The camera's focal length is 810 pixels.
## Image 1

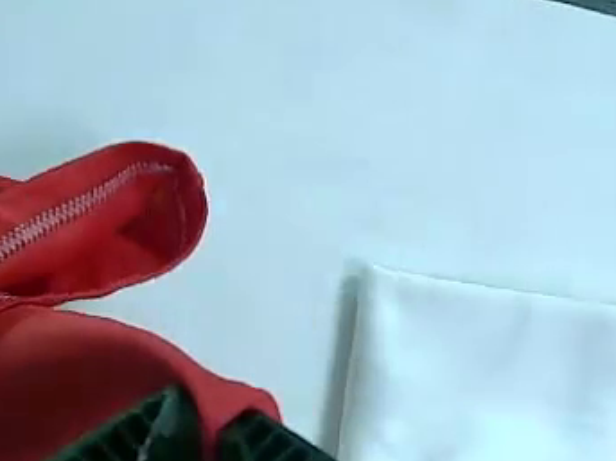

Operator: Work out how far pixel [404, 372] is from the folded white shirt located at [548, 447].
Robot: Straight-line distance, pixel [404, 372] to the folded white shirt located at [548, 447]: 6.3 cm.
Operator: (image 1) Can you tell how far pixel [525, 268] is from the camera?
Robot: Along the camera's viewing axis, pixel [525, 268] is 37.4 cm out.
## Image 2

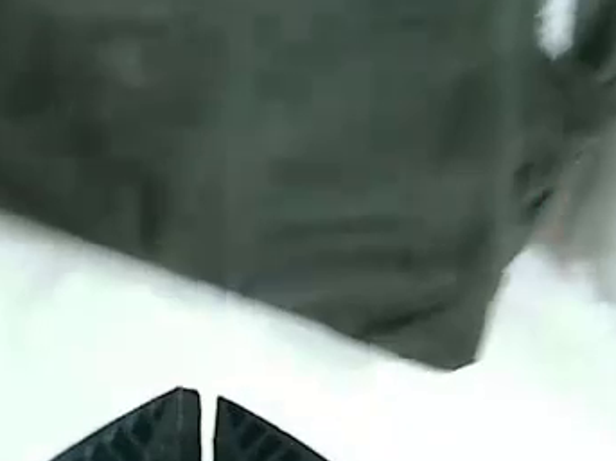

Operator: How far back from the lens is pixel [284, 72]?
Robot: The distance from the camera to pixel [284, 72] comes out to 19.5 cm.
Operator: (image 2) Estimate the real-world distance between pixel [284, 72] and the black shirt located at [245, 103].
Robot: The 3D distance between pixel [284, 72] and the black shirt located at [245, 103] comes to 1.2 cm.
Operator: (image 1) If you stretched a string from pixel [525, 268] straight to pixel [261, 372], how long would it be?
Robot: Going straight from pixel [525, 268] to pixel [261, 372] covers 13.0 cm.
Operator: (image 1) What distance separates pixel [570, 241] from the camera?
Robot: Measured from the camera, pixel [570, 241] is 38.2 cm away.
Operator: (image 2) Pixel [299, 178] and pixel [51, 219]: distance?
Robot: The straight-line distance between pixel [299, 178] and pixel [51, 219] is 5.8 cm.
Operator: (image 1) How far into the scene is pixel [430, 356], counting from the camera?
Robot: Looking through the camera, pixel [430, 356] is about 34.5 cm away.
